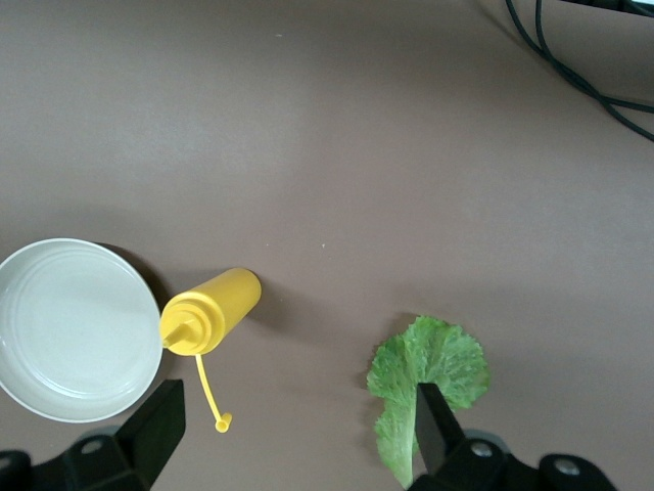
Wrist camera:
[request] From the fingertips, how far forward (along the gripper axis) is the plate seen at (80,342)? Give it in m.
[reply] Close to 0.263m.
[request] By how much should the gripper move forward to bring its tips level with the lettuce leaf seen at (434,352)? Give it in m.
[reply] Close to 0.232m.
[request] Do I correct left or right to get aligned with the lettuce leaf?
[reply] It's right for the lettuce leaf.
[request] hmm, the plate... left of my hand or right?
[reply] Left for the plate.
